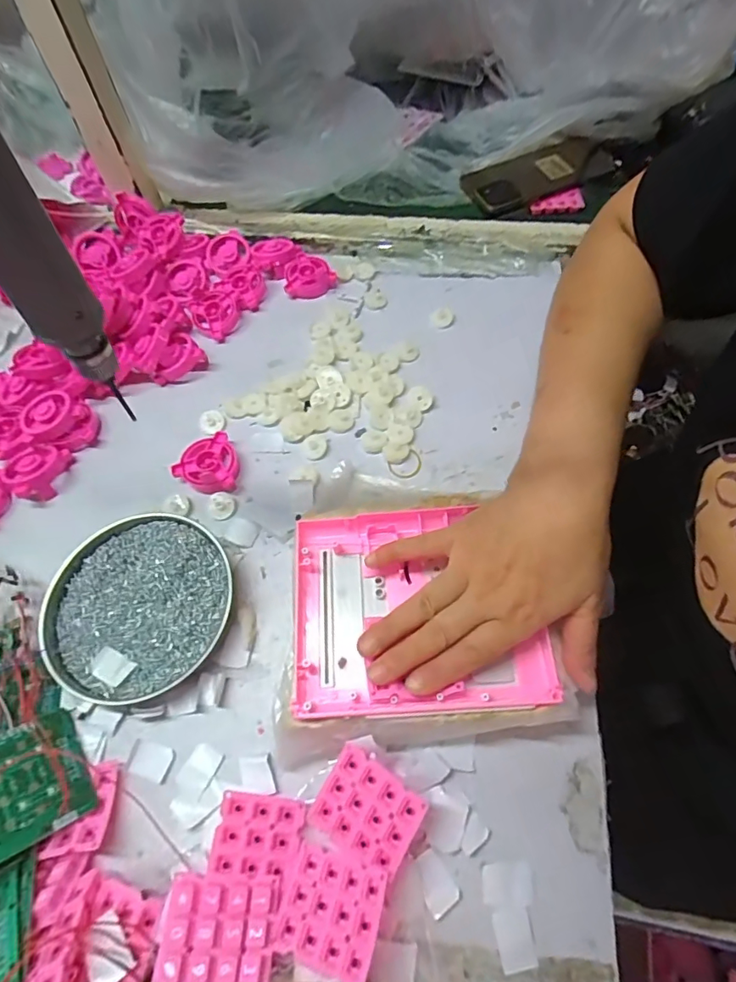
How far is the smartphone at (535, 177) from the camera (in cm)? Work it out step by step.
Edges: (465, 194), (594, 147)
Physical span parallel to the image plane ≈ 16.0 cm
Span in the image = sqrt((594 - 465)^2 + (194 - 147)^2) = 137 px
Focal length ≈ 490 px
Distance = focal length * physical span / span in the image = 490 * 16.0 / 137 = 57.2 cm
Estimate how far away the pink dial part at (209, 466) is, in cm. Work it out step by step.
Edges: (170, 469), (240, 468)
Physical span parallel to the image plane ≈ 5.9 cm
Span in the image = sqrt((240 - 170)^2 + (469 - 468)^2) = 70 px
Distance = focal length * physical span / span in the image = 490 * 5.9 / 70 = 41.3 cm
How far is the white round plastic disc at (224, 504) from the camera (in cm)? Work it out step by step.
Edges: (207, 506), (237, 506)
Physical span parallel to the image plane ≈ 2.5 cm
Span in the image = 237 - 207 = 30 px
Distance = focal length * physical span / span in the image = 490 * 2.5 / 30 = 40.8 cm
